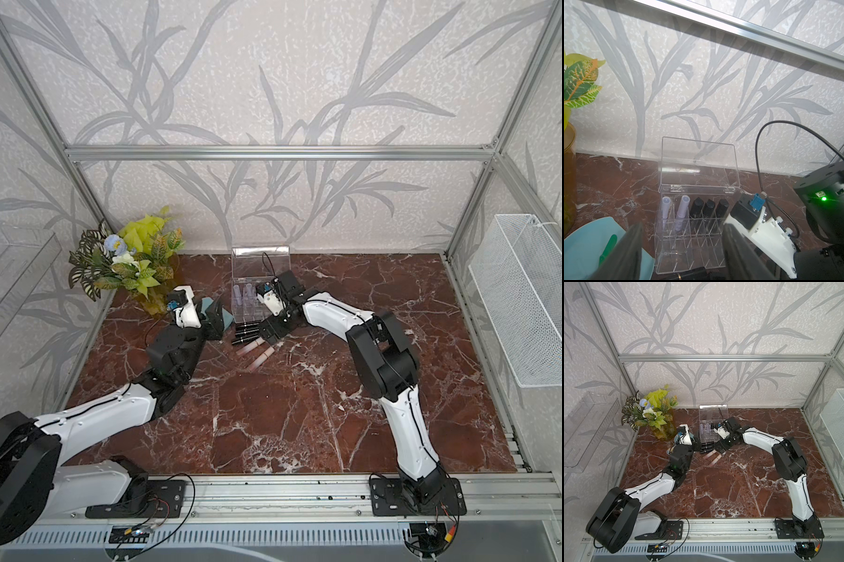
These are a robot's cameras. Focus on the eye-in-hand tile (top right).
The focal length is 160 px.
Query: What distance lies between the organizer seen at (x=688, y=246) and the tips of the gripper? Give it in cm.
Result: 25.9 cm
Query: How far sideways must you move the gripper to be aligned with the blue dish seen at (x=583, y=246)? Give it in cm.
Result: left 16.7 cm
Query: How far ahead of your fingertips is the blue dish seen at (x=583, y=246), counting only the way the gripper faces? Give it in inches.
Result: 4.1 in
